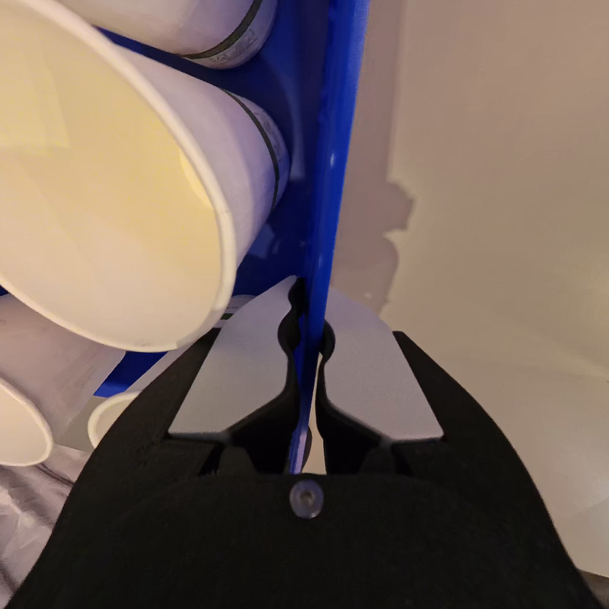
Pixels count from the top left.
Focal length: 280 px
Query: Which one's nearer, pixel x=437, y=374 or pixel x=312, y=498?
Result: pixel x=312, y=498
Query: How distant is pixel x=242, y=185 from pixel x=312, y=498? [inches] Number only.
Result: 3
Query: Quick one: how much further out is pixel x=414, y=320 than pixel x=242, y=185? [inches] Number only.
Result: 5
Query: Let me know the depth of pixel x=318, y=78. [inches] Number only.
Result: 6
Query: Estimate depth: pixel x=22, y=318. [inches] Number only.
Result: 5
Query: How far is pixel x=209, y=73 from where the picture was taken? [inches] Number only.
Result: 6
